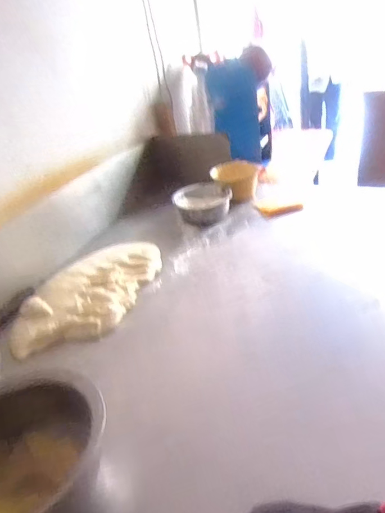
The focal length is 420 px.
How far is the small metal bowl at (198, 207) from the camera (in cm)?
131.4
